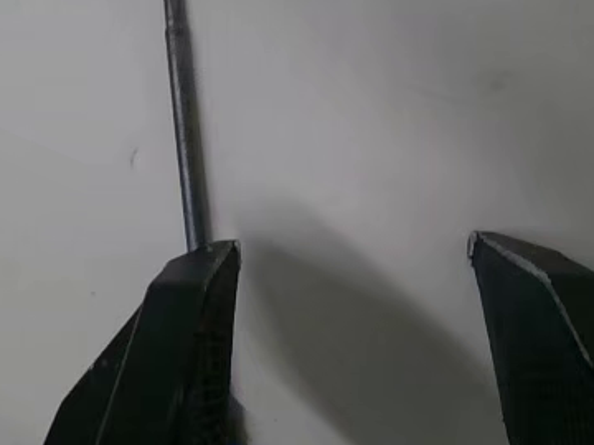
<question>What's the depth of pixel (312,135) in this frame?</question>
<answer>0.105 m</answer>
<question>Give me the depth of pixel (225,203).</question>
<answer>0.108 m</answer>
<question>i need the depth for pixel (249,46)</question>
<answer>0.106 m</answer>
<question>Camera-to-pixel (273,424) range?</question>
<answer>0.109 m</answer>
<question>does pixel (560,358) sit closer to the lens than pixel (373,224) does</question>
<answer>Yes</answer>
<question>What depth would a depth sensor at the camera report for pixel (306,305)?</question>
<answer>0.106 m</answer>
